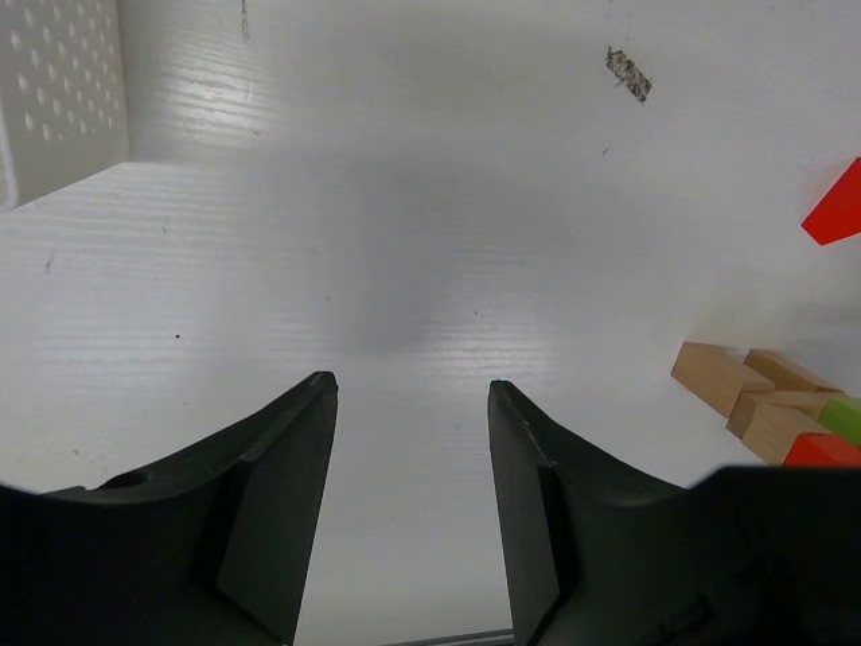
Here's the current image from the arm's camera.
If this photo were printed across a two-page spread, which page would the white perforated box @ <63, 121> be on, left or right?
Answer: left
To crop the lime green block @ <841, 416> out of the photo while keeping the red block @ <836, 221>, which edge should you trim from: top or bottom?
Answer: bottom
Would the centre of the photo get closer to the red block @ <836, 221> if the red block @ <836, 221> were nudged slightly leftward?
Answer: yes
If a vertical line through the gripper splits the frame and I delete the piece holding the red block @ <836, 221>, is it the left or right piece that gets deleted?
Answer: right
